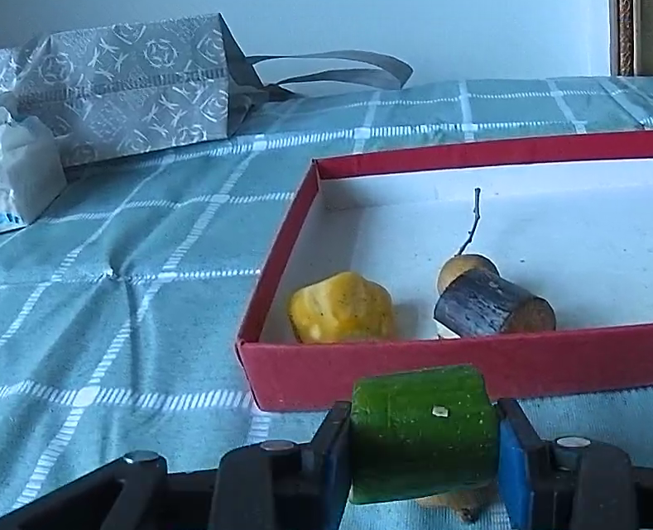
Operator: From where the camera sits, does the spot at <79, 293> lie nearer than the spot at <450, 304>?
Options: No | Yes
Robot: No
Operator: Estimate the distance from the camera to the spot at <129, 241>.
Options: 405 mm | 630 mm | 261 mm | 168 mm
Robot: 405 mm
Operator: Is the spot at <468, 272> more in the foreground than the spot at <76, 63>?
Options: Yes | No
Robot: Yes
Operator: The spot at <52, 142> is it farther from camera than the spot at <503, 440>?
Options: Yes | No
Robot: Yes
